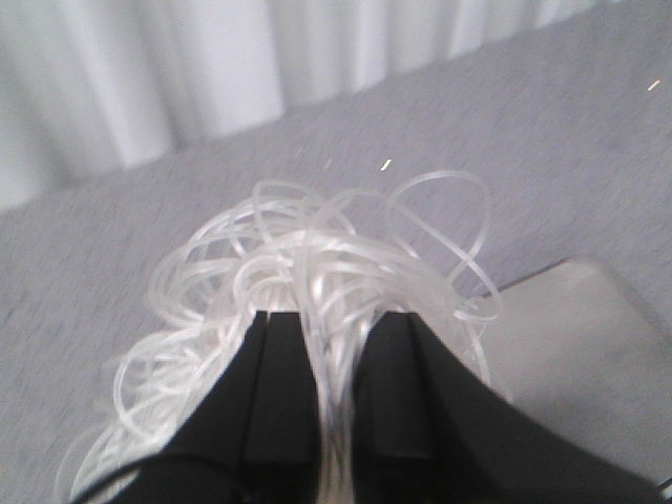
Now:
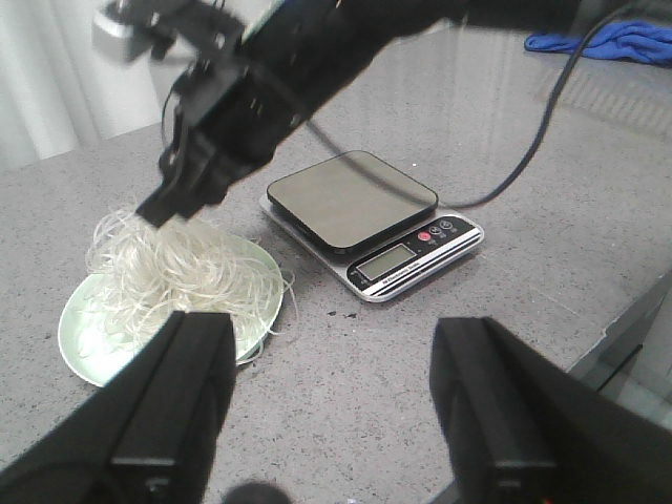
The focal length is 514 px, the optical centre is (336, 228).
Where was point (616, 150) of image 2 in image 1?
out of view
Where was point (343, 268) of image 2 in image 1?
out of view
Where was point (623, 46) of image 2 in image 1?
out of view
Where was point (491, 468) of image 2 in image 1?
on the gripper
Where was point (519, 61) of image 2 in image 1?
out of view
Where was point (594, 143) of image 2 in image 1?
out of view
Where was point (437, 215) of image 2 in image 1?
out of view
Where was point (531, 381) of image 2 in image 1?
on the gripper
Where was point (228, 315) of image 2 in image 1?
on the gripper
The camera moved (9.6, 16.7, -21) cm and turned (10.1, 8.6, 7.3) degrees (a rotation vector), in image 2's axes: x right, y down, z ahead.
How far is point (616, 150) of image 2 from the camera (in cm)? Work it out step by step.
In image 1: out of view, so can't triangulate
Depth by eye ≈ 63.8 cm
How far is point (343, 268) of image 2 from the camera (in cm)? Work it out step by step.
In image 1: out of view, so can't triangulate
Depth by eye ≈ 45.5 cm
